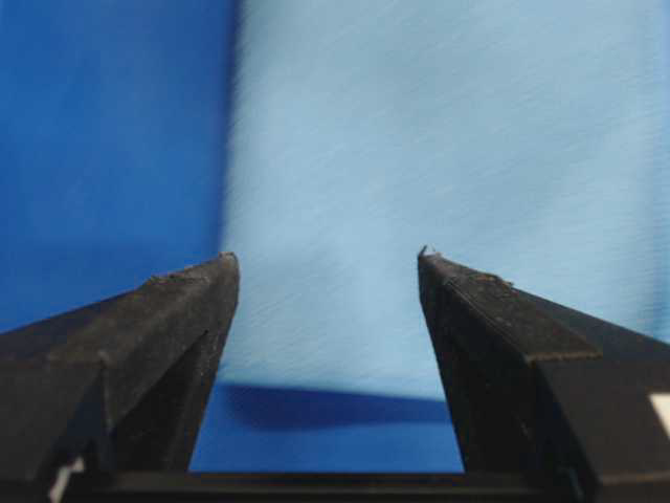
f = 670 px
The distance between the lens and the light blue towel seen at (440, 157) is 21 centimetres.
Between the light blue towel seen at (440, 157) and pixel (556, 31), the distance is 6 centimetres.
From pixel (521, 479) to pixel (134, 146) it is 18 centimetres.
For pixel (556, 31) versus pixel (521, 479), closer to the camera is pixel (521, 479).
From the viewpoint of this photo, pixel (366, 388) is 21 centimetres away.
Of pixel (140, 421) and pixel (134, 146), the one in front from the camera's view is pixel (140, 421).
